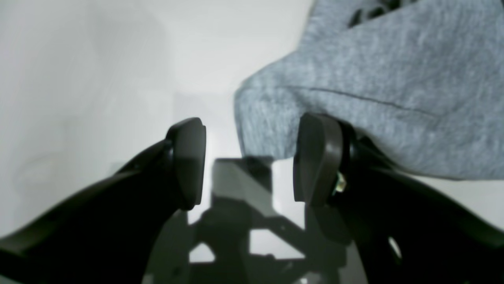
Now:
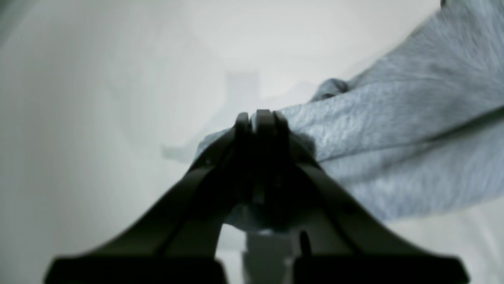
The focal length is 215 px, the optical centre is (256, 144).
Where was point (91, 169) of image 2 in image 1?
out of view
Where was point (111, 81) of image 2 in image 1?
out of view
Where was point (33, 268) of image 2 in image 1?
out of view
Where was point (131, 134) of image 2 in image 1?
out of view
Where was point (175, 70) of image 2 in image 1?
out of view
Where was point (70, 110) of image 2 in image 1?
out of view
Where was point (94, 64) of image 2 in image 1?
out of view
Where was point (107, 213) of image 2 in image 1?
out of view
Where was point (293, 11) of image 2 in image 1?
out of view
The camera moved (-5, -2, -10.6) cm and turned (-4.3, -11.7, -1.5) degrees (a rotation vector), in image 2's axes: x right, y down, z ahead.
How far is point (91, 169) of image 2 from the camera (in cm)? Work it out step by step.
Match in image 1: out of view, so can't triangulate
Estimated depth ~ 26.7 cm
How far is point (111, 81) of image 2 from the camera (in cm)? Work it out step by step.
Match in image 1: out of view, so can't triangulate
Estimated depth ~ 26.9 cm
